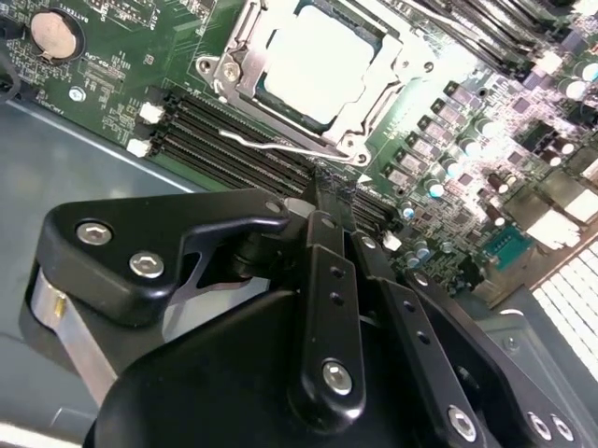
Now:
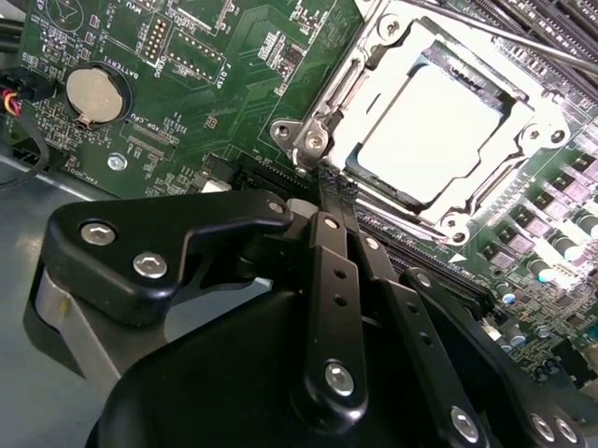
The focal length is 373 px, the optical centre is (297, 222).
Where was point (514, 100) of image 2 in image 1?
[384, 34]
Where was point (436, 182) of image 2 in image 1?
[333, 107]
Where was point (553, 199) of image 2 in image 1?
[431, 120]
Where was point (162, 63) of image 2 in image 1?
[106, 9]
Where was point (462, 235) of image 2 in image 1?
[364, 157]
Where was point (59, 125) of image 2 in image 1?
[29, 63]
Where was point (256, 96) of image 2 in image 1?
[182, 36]
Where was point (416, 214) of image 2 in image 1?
[320, 135]
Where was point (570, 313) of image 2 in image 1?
[468, 230]
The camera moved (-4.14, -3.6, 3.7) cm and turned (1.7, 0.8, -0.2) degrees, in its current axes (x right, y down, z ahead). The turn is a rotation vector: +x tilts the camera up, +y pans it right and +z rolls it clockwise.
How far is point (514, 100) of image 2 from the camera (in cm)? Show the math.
Same point in image 1: (384, 34)
Lens distortion: small
Corrected for the turn = (384, 34) rotated by (-1.7, -0.8, 0.2) degrees = (378, 49)
Shift in x = 378 − 514 = -136 px
Pixels from centre = 378 − 297 = 81 px
Depth = (focal length × move right − pixels from centre × move ahead) / shift = (373 × (-4.14) − 81 × 3.7) / (-136) = (-1544.22 − 299.7) / (-136) = -1843.92 / (-136) = 13.6 cm
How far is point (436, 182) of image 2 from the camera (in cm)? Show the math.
Same point in image 1: (333, 107)
Lens distortion: small
Corrected for the turn = (333, 107) rotated by (-1.7, -0.8, 0.2) degrees = (328, 119)
Shift in x = 328 − 436 = -108 px
Pixels from centre = 328 − 297 = 31 px
Depth = (focal length × move right − pixels from centre × move ahead) / shift = (373 × (-4.14) − 31 × 3.7) / (-108) = (-1544.22 − 114.7) / (-108) = -1658.92 / (-108) = 15.4 cm
